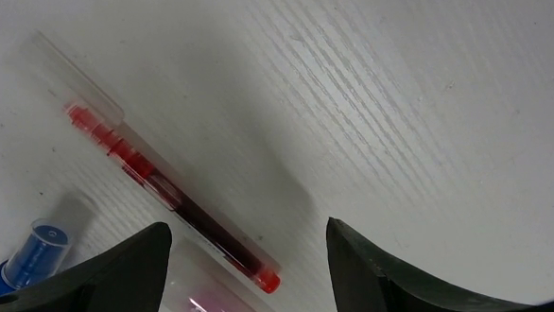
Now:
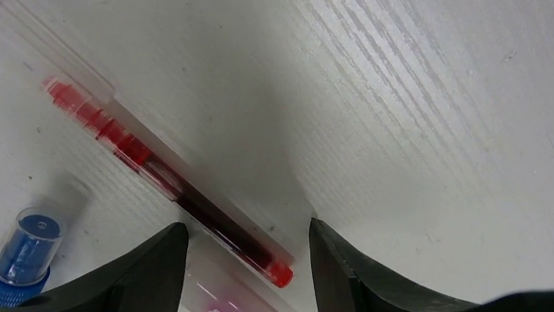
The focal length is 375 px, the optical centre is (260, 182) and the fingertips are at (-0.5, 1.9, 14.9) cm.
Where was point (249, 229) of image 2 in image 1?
[239, 238]
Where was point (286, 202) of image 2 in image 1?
[273, 214]
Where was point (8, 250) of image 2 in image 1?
[19, 257]
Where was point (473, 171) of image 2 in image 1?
[431, 183]
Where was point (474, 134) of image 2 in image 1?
[429, 151]
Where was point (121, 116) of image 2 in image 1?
[129, 136]
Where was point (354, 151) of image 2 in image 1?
[329, 166]
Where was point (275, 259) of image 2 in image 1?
[264, 266]
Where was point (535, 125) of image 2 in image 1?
[477, 142]
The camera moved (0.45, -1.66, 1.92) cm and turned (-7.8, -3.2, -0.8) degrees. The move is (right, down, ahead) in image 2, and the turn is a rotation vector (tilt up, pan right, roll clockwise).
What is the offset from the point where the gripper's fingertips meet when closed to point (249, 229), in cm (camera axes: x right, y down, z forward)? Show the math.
Same point in image 1: (239, 238)
Lens distortion: small
Corrected for the turn = (239, 238) rotated by (7.8, 3.2, 0.8) degrees = (260, 186)
Disparity in y = 186 - 229 = -43 px
Pixels from centre = 186 - 182 = 4 px
Depth = (focal length * move down - pixels from centre * move ahead) / disparity = (375 * (-1.66) - 4 * 1.92) / (-43) = (-622.5 - 7.68) / (-43) = -630.18 / (-43) = 14.7 cm
Right of the camera = (x - centre x) * depth / focal length = (249 - 260) * 14.7 / 375 = -0.4 cm
Down from the camera = (y - centre y) * depth / focal length = (229 - 182) * 14.7 / 375 = 1.8 cm
Offset = (right, down, depth) - fingertips = (-0.4, 1.8, 14.7) - (-0.5, 1.9, 14.9) = (0.1, -0.1, -0.2) cm
Would the fingertips close on that exact spot? yes
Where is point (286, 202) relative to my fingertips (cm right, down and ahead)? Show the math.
Same point in image 1: (273, 214)
Lens distortion: small
Corrected for the turn = (273, 214) rotated by (7.8, 3.2, 0.8) degrees = (294, 163)
Disparity in y = 163 - 202 = -39 px
Pixels from centre = 163 - 182 = -19 px
Depth = (focal length * move down - pixels from centre * move ahead) / disparity = (375 * (-1.66) - (-19) * 1.92) / (-39) = (-622.5 - (-36.48)) / (-39) = -586.02 / (-39) = 15.0 cm
Right of the camera = (x - centre x) * depth / focal length = (286 - 260) * 15.0 / 375 = 1.0 cm
Down from the camera = (y - centre y) * depth / focal length = (202 - 182) * 15.0 / 375 = 0.8 cm
Offset = (right, down, depth) - fingertips = (1.0, 0.8, 15.0) - (-0.5, 1.9, 14.9) = (1.5, -1.1, 0.1) cm
Would the fingertips close on that exact spot? maybe
